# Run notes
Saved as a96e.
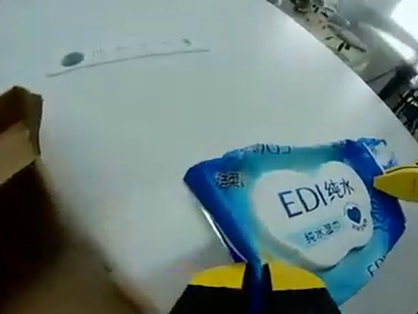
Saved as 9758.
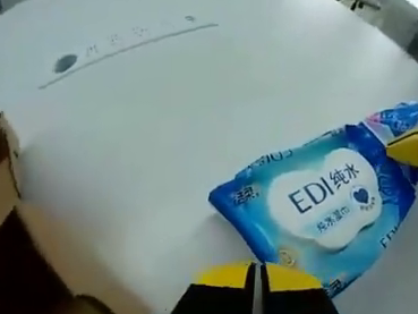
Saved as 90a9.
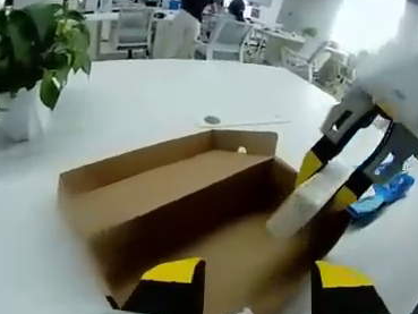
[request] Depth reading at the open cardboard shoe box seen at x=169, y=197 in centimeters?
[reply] 27.5 cm
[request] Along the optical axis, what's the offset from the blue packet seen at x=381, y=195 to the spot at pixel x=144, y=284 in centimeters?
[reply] -30.2 cm
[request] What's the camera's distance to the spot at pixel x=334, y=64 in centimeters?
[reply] 344.4 cm
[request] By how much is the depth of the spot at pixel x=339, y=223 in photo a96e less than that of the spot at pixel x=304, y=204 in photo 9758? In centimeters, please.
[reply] 2.3 cm
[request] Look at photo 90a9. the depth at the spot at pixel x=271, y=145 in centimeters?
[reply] 36.3 cm
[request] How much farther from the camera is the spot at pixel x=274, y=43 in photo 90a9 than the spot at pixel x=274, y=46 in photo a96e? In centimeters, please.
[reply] 308.5 cm
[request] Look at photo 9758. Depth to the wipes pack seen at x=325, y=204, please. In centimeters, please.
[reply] 15.8 cm
